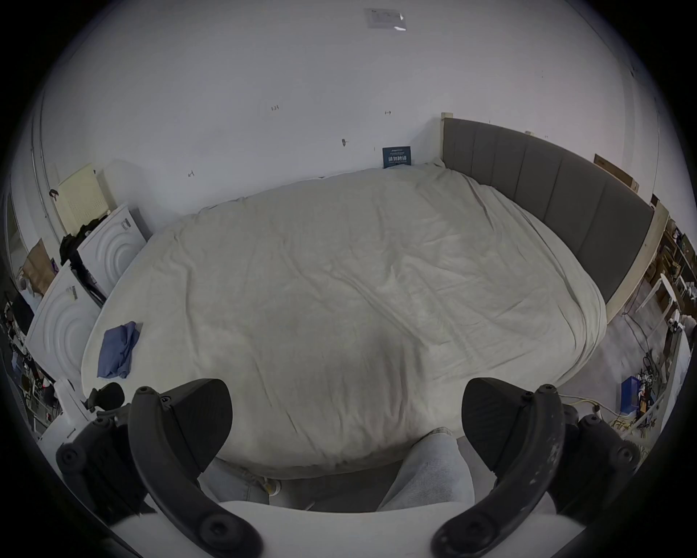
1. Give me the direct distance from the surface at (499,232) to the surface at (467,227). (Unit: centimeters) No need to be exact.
10 centimeters
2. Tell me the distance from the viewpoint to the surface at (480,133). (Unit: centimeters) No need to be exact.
61 centimeters
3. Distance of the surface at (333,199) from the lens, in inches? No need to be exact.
31 inches
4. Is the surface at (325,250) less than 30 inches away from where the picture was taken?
yes
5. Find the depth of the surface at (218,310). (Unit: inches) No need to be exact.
17 inches
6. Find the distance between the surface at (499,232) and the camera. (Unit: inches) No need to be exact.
19 inches
